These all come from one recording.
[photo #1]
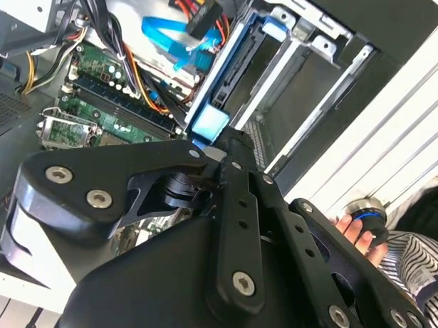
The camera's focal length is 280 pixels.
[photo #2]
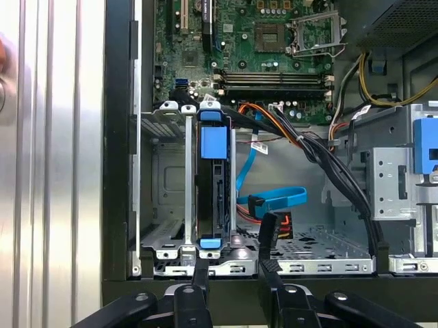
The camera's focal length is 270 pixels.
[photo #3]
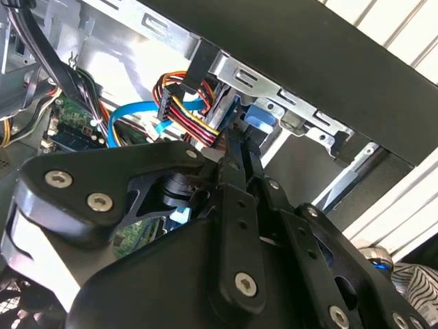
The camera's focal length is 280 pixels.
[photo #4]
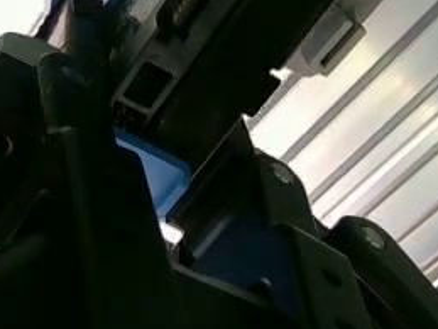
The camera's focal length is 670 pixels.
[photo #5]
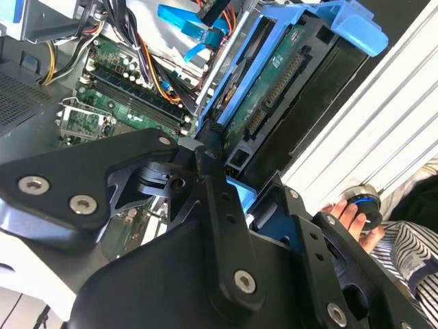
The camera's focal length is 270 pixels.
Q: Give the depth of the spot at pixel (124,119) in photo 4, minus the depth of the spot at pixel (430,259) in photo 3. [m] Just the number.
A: -0.52
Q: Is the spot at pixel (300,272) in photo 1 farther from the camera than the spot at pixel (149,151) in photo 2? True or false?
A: False.
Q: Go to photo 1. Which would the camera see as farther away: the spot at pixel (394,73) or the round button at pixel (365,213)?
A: round button at pixel (365,213)
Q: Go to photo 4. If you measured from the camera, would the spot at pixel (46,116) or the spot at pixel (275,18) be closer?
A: spot at pixel (46,116)
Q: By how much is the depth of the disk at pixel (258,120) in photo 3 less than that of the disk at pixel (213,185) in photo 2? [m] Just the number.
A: 0.08
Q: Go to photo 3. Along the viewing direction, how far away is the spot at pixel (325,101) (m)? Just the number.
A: 0.13
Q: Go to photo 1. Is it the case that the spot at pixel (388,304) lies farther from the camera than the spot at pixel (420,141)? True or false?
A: False.
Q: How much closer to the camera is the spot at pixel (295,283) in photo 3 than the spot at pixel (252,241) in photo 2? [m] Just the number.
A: 0.25
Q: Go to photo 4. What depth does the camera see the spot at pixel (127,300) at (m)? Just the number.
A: 0.08
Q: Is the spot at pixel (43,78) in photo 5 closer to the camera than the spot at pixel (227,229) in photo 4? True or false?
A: False.
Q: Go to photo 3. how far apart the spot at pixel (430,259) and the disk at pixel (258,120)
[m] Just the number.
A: 0.74
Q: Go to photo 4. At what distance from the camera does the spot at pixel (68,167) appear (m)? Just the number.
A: 0.09
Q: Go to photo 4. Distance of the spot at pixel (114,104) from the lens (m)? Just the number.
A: 0.13
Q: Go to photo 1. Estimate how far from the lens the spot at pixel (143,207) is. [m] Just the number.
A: 0.11
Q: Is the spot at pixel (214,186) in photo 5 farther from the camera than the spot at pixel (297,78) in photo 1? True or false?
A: False.
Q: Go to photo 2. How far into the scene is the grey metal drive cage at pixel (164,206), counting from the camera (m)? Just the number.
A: 0.38
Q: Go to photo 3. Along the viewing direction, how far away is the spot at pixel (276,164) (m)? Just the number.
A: 0.31
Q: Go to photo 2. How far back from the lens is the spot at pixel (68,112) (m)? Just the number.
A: 0.38
